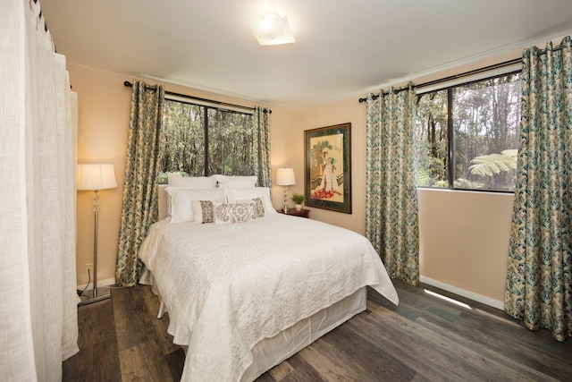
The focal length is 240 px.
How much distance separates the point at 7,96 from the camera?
2.58ft

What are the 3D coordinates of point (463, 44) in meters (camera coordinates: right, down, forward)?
(1.63, -1.35, 2.19)

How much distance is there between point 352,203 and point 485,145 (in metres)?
1.76

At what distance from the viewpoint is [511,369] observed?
162 cm

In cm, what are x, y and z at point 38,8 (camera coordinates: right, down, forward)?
(-132, -98, 128)

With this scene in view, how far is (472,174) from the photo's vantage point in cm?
262

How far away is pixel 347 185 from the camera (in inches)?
149

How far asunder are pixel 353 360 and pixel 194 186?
2.51m

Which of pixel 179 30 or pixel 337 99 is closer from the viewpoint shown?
pixel 179 30

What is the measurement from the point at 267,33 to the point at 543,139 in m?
2.44

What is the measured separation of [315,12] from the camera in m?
1.75

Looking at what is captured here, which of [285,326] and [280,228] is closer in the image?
[285,326]

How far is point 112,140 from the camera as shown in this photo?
9.11 ft

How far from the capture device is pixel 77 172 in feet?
8.01

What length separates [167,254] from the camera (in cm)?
201

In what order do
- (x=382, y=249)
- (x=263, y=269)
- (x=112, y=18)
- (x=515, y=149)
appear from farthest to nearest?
(x=382, y=249)
(x=515, y=149)
(x=112, y=18)
(x=263, y=269)

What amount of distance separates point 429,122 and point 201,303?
123 inches

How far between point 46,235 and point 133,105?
81.8 inches

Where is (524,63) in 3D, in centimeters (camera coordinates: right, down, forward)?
(211, -112, 211)

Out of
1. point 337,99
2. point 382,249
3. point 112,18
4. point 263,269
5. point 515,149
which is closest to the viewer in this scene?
point 263,269

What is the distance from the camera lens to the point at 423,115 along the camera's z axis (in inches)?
118

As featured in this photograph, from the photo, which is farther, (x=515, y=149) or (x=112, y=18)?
(x=515, y=149)

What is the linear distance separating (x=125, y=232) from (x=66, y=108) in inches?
63.8
